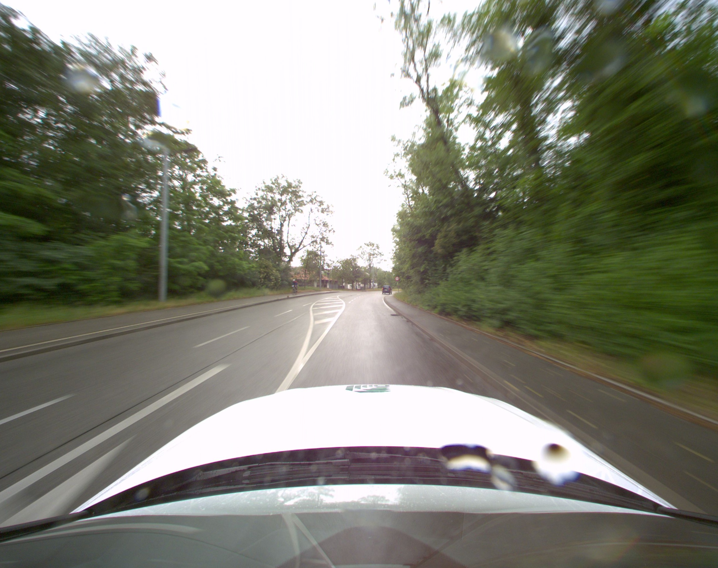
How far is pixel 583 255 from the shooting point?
6.19 m

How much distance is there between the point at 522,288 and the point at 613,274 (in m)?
2.07

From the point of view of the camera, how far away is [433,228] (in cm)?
1813

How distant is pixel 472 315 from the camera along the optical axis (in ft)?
30.6

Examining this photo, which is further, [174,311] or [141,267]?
[141,267]

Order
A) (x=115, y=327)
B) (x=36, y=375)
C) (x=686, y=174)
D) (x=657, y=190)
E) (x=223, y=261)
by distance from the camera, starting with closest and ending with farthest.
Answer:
(x=686, y=174), (x=36, y=375), (x=657, y=190), (x=115, y=327), (x=223, y=261)

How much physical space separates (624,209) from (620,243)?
1.25 meters

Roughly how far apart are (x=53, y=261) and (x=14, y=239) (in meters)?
1.25

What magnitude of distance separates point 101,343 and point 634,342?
10.9m

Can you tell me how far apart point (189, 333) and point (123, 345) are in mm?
1694

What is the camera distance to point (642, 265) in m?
4.57

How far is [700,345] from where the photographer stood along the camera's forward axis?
312 centimetres

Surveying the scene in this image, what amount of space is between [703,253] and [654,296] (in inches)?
36.4

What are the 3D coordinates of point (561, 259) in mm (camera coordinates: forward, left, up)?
(5964, -4372, 493)

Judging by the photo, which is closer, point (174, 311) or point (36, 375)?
point (36, 375)

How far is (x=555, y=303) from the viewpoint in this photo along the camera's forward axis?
5.53 m

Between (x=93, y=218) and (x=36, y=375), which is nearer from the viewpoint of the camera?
(x=36, y=375)

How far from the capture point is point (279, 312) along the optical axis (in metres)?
13.8

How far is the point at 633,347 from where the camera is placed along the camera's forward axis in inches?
152

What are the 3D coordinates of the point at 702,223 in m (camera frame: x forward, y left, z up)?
(4.38, -5.51, 0.95)

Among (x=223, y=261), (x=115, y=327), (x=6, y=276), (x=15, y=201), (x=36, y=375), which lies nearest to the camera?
(x=36, y=375)

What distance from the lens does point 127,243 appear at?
12195 mm

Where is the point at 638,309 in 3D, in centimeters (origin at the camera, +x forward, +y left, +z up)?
(388, -396, -39)
